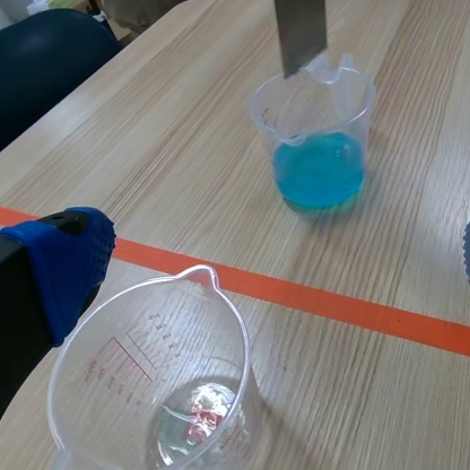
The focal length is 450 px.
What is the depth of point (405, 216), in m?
0.34
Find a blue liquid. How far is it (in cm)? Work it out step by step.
Location: (320, 173)
Endpoints: (276, 177), (363, 164)
Span in pixels = sqrt((363 - 276)^2 + (177 - 164)^2) = 88 px
True span: about 6.9 cm
Depth = focal length * true span / span in pixels = 450 * 6.9 / 88 = 35.3 cm
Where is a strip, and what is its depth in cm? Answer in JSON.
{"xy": [452, 337], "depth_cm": 26.8}
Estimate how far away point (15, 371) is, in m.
0.08
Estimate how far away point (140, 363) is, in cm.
25.5
